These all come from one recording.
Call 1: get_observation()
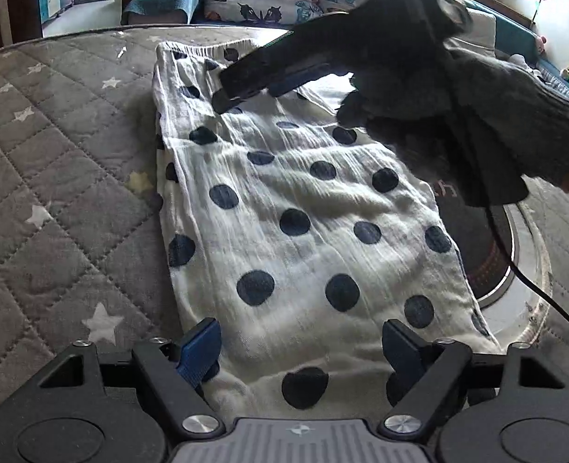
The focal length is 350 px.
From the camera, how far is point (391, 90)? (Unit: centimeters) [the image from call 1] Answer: Approximately 16.9 centimeters
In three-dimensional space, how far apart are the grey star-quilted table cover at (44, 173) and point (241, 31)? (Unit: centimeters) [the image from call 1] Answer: Approximately 35.6 centimeters
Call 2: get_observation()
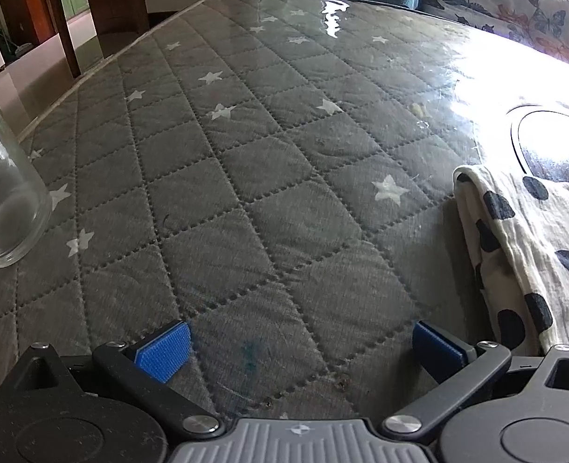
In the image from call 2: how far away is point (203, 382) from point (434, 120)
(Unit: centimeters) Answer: Approximately 25.6 centimeters
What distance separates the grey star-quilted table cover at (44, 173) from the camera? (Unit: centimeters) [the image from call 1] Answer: Approximately 22.5 centimeters
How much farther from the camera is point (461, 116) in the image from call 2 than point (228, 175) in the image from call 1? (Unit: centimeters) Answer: 4.4 centimeters
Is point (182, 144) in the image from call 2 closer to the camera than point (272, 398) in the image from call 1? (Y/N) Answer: N
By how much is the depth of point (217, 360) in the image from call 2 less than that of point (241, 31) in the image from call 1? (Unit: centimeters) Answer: 30.0 centimeters
